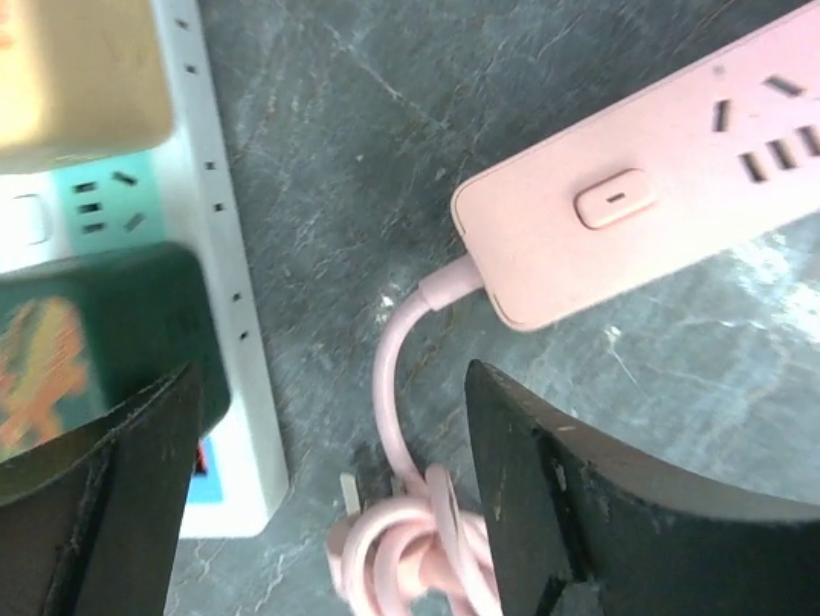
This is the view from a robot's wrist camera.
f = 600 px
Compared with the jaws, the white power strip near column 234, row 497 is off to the left.
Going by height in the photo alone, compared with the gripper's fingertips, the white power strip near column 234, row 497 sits lower.
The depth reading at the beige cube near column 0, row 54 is 11.4 cm.
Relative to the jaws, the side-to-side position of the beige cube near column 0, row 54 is 6.4 cm left.
